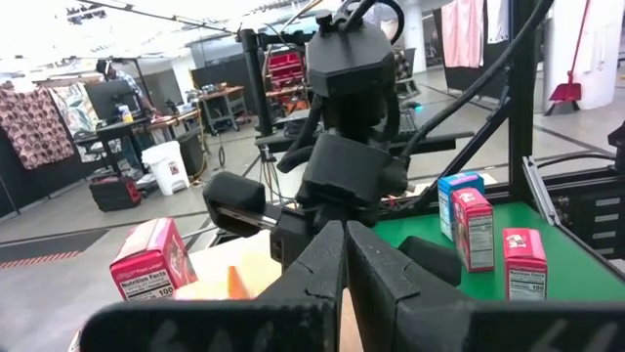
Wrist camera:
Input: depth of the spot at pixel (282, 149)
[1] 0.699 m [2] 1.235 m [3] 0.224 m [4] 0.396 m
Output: [2] 1.235 m
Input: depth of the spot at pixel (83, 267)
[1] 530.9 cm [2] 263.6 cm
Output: [2] 263.6 cm
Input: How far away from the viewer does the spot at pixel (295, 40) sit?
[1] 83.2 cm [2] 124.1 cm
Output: [2] 124.1 cm
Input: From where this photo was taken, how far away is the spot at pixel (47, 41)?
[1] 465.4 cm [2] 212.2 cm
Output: [1] 465.4 cm
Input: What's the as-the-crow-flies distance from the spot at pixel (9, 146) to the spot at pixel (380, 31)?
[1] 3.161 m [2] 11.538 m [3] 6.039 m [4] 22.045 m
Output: [3] 6.039 m
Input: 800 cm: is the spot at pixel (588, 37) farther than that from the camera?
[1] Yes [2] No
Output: [2] No
